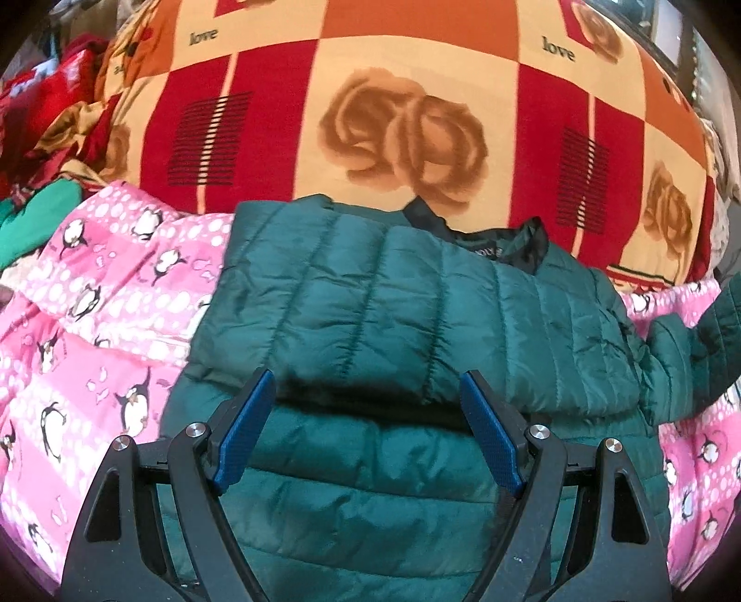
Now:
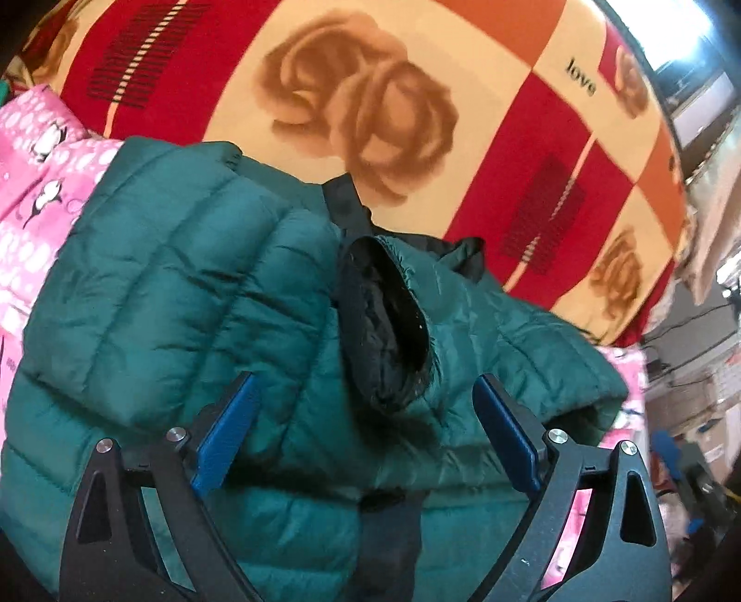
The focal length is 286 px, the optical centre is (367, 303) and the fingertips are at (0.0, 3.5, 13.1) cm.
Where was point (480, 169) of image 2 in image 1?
[515, 161]
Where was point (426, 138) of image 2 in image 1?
[465, 151]
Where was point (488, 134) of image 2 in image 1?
[510, 130]
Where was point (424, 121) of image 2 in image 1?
[459, 137]
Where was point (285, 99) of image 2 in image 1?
[349, 152]
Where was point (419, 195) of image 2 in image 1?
[478, 198]
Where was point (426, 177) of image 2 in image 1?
[478, 181]
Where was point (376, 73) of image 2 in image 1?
[408, 113]
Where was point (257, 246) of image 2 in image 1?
[375, 253]
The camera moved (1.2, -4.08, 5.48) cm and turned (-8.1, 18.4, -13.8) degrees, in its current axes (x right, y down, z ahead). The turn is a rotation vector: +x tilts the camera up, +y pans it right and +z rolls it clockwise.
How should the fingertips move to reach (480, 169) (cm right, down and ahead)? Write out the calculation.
Same point in image 1: (515, 161)
Lens distortion: too large to triangulate
Depth ≈ 25.8 cm
Right of the camera ≈ 11.8 cm
Down from the camera ≈ -14.0 cm
From the fingertips = (right, down, depth) - fingertips = (11.8, -14.0, 25.8) - (0.0, 3.5, 13.1) = (11.8, -17.5, 12.7) cm
Is that point where the fingertips would close? no
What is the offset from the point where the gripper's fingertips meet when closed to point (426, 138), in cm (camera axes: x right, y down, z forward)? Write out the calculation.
Same point in image 1: (465, 151)
Lens distortion: too large to triangulate
Depth ≈ 23.7 cm
Right of the camera ≈ 5.7 cm
Down from the camera ≈ -15.8 cm
From the fingertips = (right, down, depth) - fingertips = (5.7, -15.8, 23.7) - (0.0, 3.5, 13.1) = (5.7, -19.3, 10.6) cm
Is that point where the fingertips would close? no
